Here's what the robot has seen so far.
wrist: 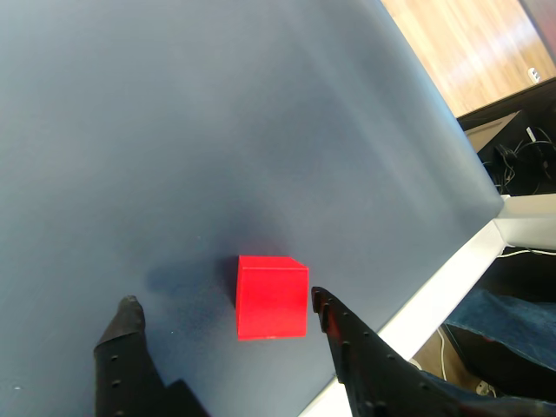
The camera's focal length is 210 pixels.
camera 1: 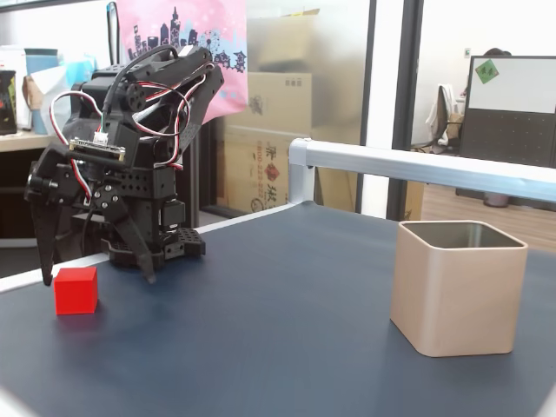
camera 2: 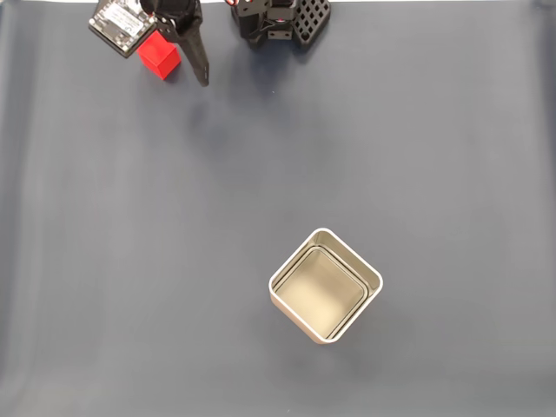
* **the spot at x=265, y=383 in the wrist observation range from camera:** 14.7 cm.
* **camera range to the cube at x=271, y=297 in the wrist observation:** 10.8 cm.
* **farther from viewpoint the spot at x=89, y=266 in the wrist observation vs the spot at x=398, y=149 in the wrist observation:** The spot at x=398, y=149 in the wrist observation.
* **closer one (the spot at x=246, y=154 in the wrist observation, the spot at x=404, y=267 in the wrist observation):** The spot at x=246, y=154 in the wrist observation.
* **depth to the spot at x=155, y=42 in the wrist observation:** 12.6 cm.
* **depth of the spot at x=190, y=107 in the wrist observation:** 13.2 cm.
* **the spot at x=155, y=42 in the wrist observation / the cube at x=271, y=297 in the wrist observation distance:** 16.1 cm.
